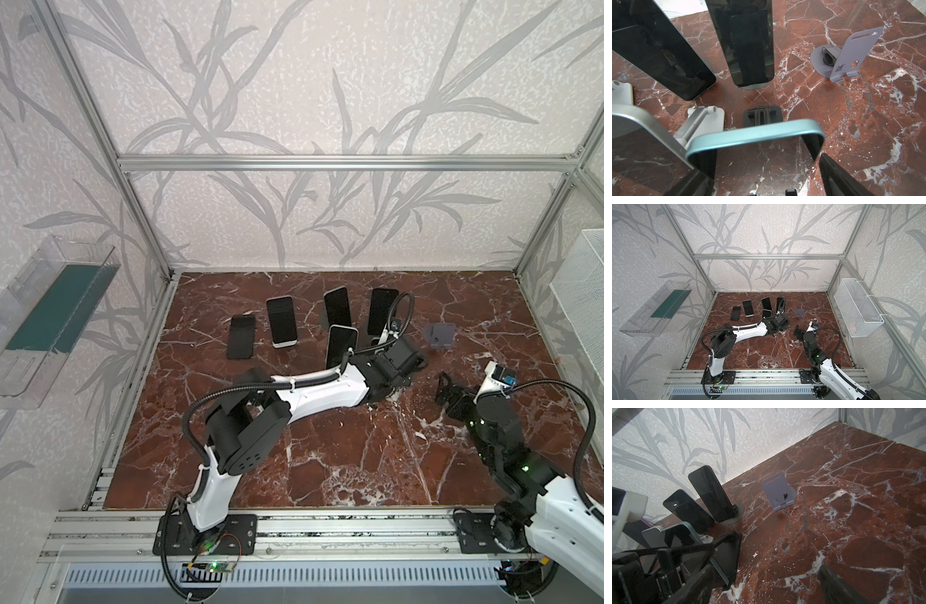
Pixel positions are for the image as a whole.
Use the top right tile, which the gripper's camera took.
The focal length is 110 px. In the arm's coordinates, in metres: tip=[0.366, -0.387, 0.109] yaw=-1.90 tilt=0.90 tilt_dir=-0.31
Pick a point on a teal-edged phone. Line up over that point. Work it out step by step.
Teal-edged phone: pixel (754, 134)
Where the gripper would land: (768, 156)
Error right in the image ≈ -0.005 m
Error up in the image ≈ 0.014 m
Image right, in the arm's axes = (cos(yaw), sin(yaw)) = (cos(-1.90), sin(-1.90)) = (-0.323, -0.946)
Image up, in the arm's axes = (-sin(yaw), cos(yaw)) = (0.946, -0.323)
Move = error right × image right + error up × image up = -0.005 × (-0.323, -0.946) + 0.014 × (0.946, -0.323) = (0.015, 0.000) m
Target = tip + move = (0.366, -0.387) + (0.015, 0.000) = (0.381, -0.387) m
Length of the move = √(0.015² + 0.000²) = 0.015 m
Lined up before the move (within 0.02 m)? 0.015 < 0.02, so yes
